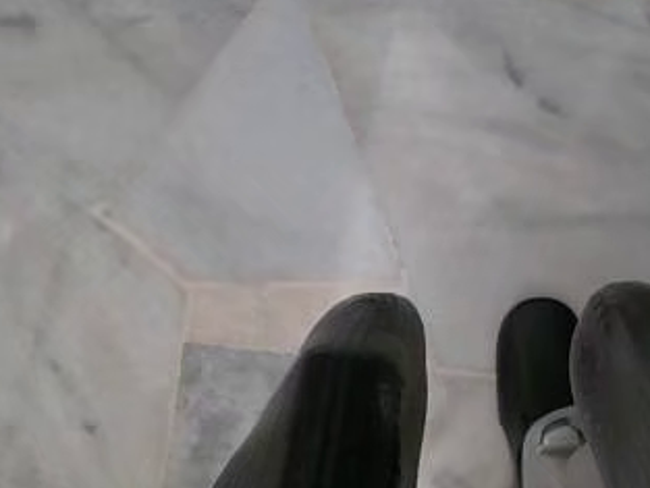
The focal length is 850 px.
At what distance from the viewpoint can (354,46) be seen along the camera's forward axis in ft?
2.294

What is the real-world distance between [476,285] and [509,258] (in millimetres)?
34

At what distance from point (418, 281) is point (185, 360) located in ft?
0.655

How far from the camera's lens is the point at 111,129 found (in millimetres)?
732

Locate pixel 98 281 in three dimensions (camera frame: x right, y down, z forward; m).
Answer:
(-0.183, 0.031, 0.725)

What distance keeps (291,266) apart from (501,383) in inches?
7.56

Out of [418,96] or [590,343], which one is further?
[418,96]

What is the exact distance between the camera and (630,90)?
660 millimetres

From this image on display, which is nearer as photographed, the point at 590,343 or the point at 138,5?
the point at 590,343

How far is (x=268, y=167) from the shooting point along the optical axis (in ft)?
2.309

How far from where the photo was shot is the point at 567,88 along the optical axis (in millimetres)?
668

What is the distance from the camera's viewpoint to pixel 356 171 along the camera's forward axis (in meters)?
0.690

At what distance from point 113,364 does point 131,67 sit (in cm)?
24.6

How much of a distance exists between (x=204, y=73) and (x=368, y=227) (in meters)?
0.187

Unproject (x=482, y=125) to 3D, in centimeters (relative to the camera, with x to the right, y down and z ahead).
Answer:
(12.8, -9.6, 67.6)

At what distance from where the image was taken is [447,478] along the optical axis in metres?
0.660

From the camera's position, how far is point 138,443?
2.331ft

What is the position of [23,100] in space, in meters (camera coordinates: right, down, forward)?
(-0.248, -0.119, 0.748)

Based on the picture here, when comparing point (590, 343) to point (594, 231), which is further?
point (594, 231)

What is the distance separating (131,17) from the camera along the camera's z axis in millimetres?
736

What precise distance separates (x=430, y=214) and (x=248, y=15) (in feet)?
0.739
